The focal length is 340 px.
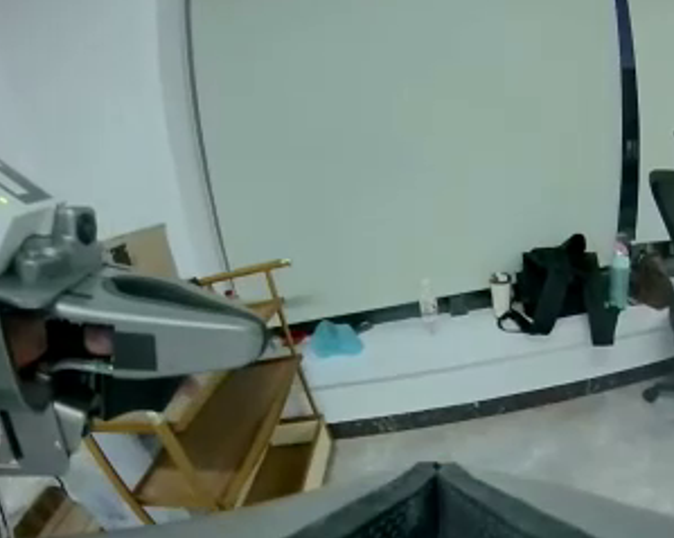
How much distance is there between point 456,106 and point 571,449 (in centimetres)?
137.9

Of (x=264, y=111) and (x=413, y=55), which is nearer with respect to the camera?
(x=413, y=55)

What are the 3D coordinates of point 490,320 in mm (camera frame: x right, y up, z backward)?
(628, -215, -1295)

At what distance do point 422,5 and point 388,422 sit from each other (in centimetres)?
166.1

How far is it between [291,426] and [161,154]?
1115 millimetres

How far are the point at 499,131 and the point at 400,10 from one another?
1.963 feet

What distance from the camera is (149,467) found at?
826 millimetres

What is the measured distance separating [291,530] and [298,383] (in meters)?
1.338

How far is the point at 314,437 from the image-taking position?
1184mm

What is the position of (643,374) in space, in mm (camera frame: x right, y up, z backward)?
(1370, -485, -1088)

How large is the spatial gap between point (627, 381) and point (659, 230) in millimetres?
736

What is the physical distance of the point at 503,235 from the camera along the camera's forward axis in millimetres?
1252

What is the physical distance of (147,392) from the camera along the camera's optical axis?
7.36 inches

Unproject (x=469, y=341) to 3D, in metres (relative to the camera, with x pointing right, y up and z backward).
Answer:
(0.498, -0.276, -1.203)

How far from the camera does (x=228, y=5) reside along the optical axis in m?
1.193

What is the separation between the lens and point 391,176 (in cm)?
126.5

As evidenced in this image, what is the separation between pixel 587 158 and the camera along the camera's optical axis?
3.666 ft

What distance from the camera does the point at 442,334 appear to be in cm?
130.4

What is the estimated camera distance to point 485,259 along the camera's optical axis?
128.8cm

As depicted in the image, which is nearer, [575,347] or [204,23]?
[575,347]

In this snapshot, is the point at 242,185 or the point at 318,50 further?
the point at 242,185
